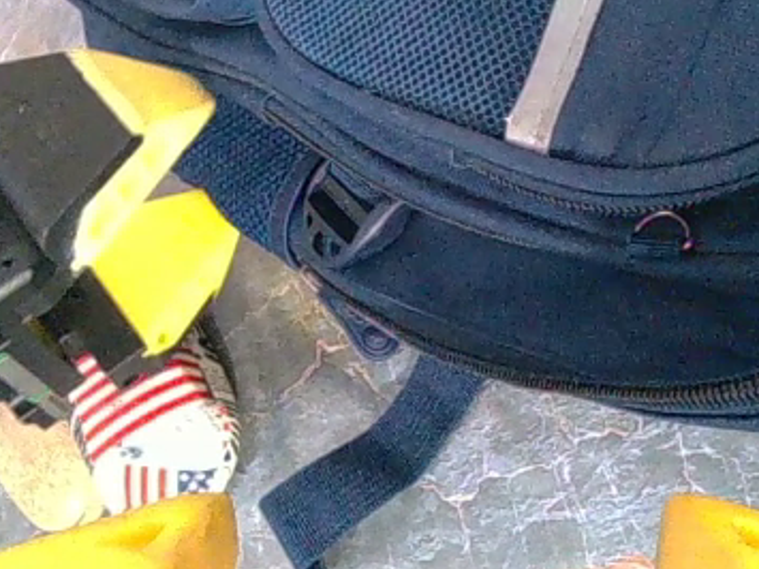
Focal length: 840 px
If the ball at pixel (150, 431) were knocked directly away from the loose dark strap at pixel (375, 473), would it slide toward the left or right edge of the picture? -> left
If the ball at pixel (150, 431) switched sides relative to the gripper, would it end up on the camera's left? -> no
